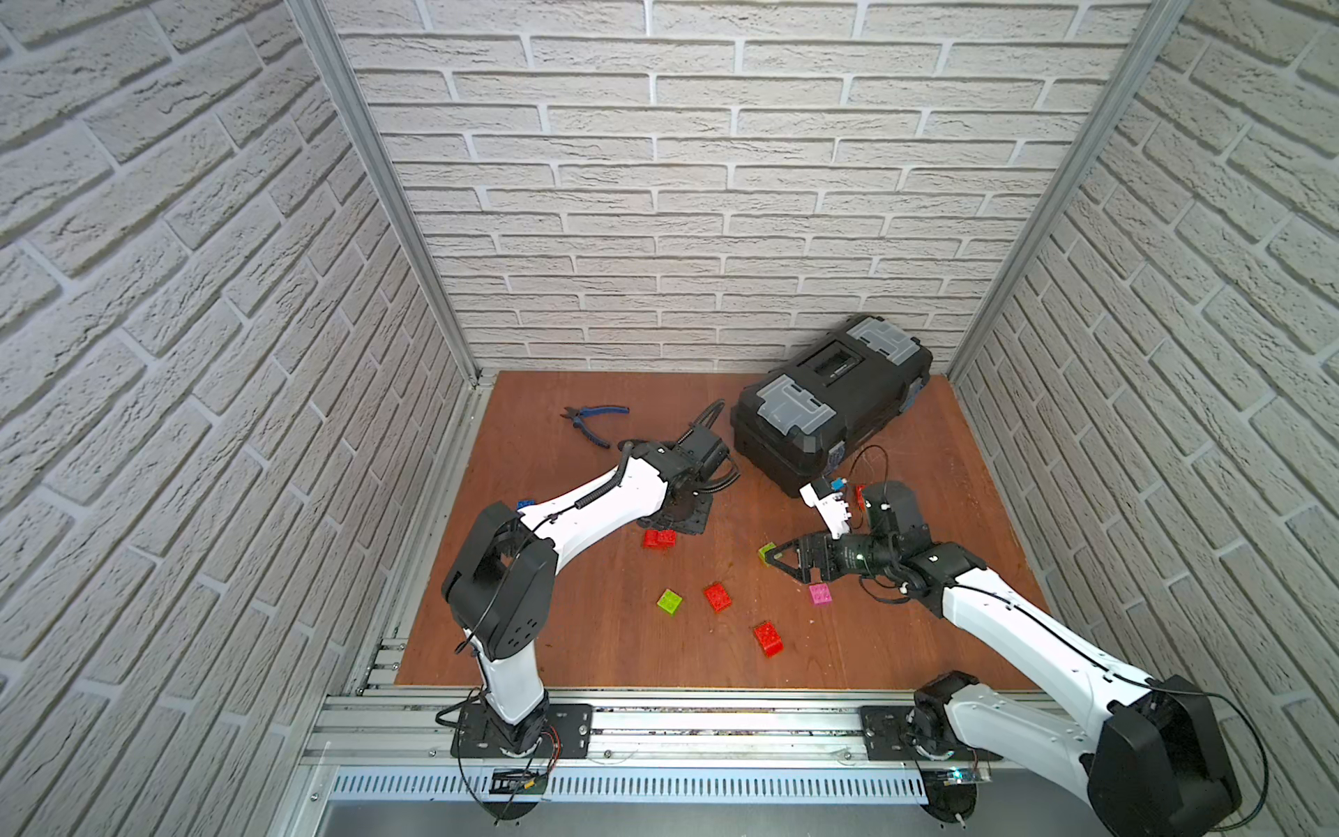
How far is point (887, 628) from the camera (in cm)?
85.8
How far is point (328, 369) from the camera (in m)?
0.768
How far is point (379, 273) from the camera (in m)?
0.897
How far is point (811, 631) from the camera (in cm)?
85.6
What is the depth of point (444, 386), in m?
1.151
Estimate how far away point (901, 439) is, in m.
1.114
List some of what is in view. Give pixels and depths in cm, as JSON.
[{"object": "red lego brick", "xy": [717, 596], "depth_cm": 87.8}, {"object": "black plastic toolbox", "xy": [790, 427], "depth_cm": 90.5}, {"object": "red lego brick", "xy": [769, 639], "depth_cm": 83.2}, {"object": "green lego brick", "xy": [669, 601], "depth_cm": 86.8}, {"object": "pink lego brick", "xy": [819, 592], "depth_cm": 88.1}, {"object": "aluminium base rail", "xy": [651, 750], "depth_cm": 74.8}]
